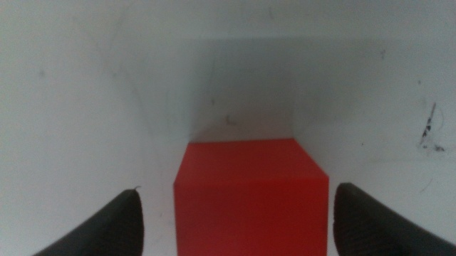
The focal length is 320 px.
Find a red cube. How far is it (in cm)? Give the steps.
Pixel: (251, 195)
Opposite edges: (174, 197), (327, 197)
Span in pixels = 327 - 174 = 153 px
Actual span: about 5.2 cm
Distance = focal length * actual span / span in pixels = 320 * 5.2 / 153 = 10.9 cm
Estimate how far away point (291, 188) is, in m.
0.106
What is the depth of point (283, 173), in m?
0.112
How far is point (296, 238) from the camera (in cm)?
11.0
